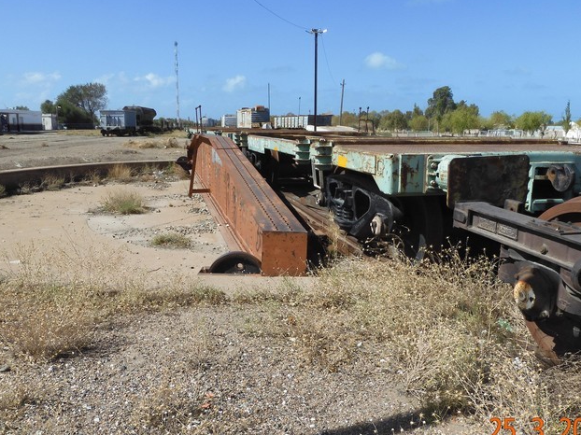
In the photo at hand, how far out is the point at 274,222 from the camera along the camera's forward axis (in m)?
5.73

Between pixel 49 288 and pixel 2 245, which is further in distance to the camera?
pixel 2 245

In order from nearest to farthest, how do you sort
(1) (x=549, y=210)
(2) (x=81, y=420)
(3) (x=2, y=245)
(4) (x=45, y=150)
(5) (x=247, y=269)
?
(2) (x=81, y=420) → (1) (x=549, y=210) → (5) (x=247, y=269) → (3) (x=2, y=245) → (4) (x=45, y=150)

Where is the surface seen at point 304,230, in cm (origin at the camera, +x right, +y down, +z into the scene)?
(14, 13, 555)

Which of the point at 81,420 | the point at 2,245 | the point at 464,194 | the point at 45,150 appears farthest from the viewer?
the point at 45,150

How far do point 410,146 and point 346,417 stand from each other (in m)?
4.30

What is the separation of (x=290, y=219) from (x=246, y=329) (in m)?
2.27

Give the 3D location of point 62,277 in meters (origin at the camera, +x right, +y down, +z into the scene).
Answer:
(-2.24, 0.59, 5.12)

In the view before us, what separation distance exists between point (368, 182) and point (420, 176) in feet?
3.84

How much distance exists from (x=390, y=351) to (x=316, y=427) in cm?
95

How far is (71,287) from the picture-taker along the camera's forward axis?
181 inches

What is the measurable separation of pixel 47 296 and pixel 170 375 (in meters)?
1.86

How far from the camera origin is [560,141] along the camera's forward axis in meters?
7.86

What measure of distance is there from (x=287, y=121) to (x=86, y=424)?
76.5 ft

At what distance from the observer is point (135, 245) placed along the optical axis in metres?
8.36

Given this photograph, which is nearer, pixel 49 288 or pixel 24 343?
pixel 24 343

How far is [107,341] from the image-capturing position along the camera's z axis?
3785mm

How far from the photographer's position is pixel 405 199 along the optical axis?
529 cm

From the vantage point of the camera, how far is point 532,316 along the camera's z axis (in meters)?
2.75

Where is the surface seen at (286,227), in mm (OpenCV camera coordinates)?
(-46, 104, 5610)

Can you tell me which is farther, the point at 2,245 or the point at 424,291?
the point at 2,245

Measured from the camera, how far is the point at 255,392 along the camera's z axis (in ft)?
9.97

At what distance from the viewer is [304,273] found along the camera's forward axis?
544 centimetres
